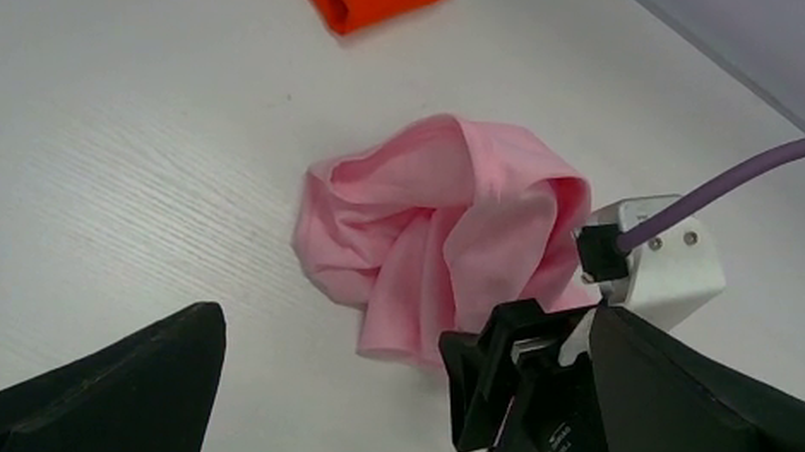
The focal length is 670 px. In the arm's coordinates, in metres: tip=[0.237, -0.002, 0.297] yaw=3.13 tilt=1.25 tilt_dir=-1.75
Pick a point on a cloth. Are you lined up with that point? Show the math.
Cloth: pixel (442, 223)
Spot straight below the gripper: (211, 409)
Offset right in the picture ≈ 0.116 m
Offset up in the picture ≈ 0.110 m
Picture right, in the arm's axes = (cos(yaw), sin(yaw)) = (cos(3.13), sin(3.13)) = (-1.000, 0.012)
Picture up, in the arm's axes = (-sin(yaw), cos(yaw)) = (-0.012, -1.000)
Move = offset right * picture right + offset up * picture up = 0.116 * (-1.000, 0.012) + 0.110 * (-0.012, -1.000) = (-0.117, -0.109) m
Target = tip + move = (0.237, -0.002) + (-0.117, -0.109) = (0.120, -0.111) m
Length of the move = sqrt((-0.117)^2 + (-0.109)^2) = 0.160 m
Lined up (within 0.02 m)? 0.160 >= 0.02, so no
